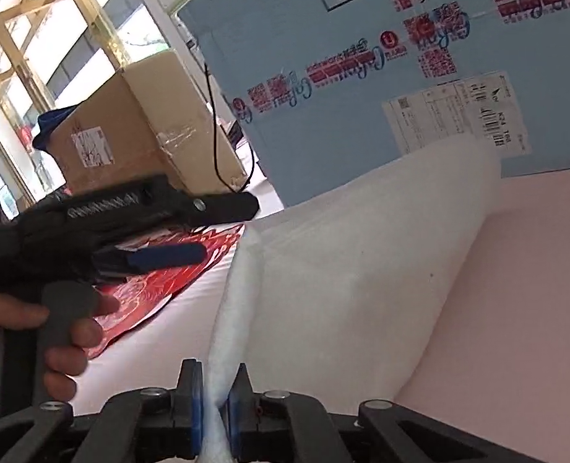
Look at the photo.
farther from camera (the spot at 361,125 vs the spot at 434,67): spot at 361,125
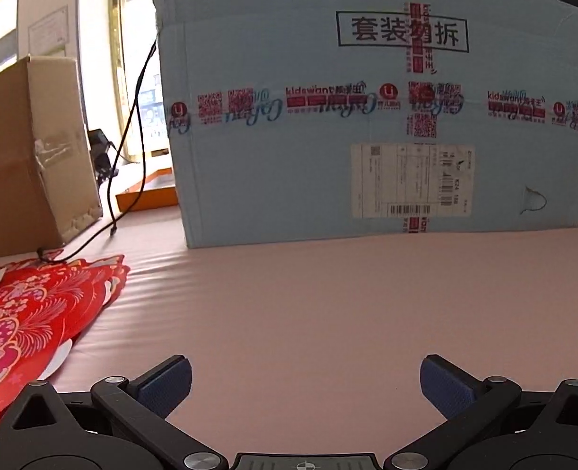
farther from camera (the spot at 405,104 vs the spot at 298,409): spot at 405,104
